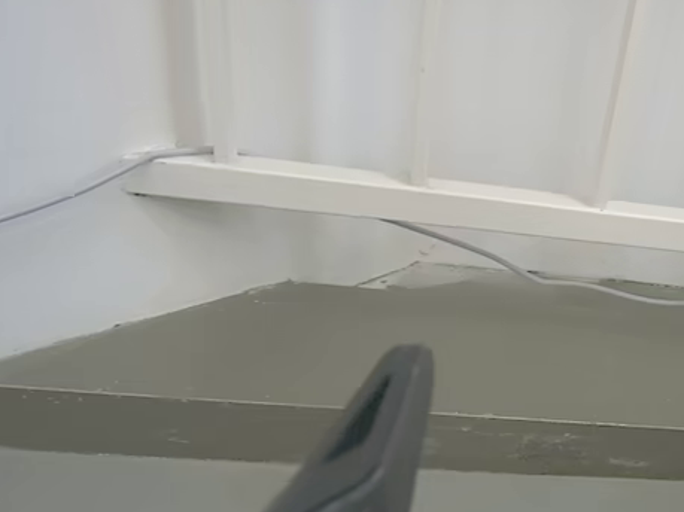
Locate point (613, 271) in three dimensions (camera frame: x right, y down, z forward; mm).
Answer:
(369, 17, 962)

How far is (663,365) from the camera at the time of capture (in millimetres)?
781

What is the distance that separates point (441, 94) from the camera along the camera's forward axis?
0.947 metres

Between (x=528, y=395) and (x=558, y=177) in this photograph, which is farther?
(x=558, y=177)

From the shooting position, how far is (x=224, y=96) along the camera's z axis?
74.9cm

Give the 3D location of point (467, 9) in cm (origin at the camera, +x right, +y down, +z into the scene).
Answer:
(15.0, -29.7, 89.9)

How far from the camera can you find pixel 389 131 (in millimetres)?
943

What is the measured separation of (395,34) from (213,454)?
1.661 ft

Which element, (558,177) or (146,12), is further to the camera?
(558,177)

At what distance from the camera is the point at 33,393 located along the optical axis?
2.454 feet

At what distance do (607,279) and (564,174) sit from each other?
157 millimetres

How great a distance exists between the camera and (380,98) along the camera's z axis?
915 millimetres

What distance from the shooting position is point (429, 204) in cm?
74.7

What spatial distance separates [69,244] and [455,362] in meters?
0.385

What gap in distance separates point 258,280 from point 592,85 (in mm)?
481

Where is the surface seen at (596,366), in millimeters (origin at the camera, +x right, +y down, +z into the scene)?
(280, 123, 777)

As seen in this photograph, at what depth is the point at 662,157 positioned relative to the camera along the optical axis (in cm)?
94.0

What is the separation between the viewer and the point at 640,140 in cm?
93.1

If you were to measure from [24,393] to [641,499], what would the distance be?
0.594 metres

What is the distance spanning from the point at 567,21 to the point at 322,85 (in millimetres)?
308
